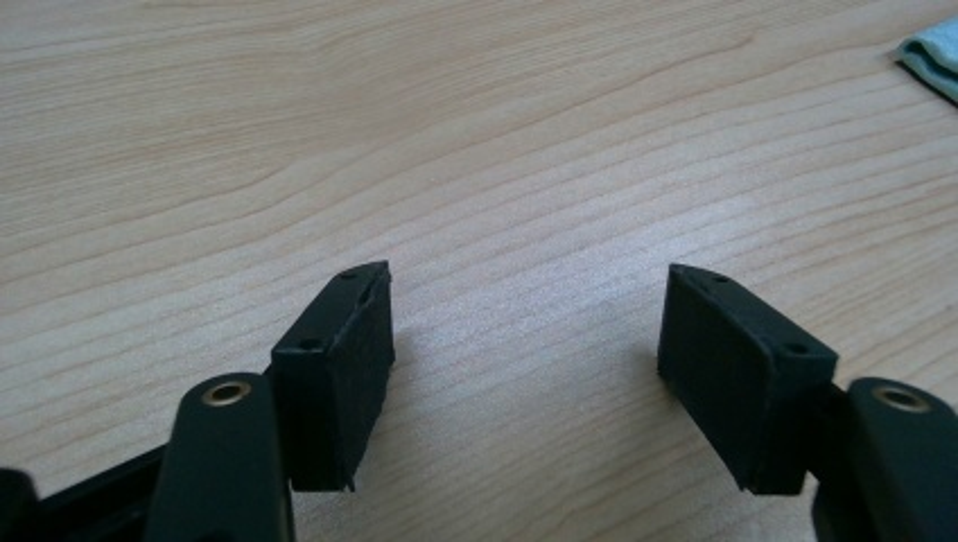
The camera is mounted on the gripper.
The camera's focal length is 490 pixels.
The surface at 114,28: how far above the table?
~0.0cm
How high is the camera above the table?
~10.2cm
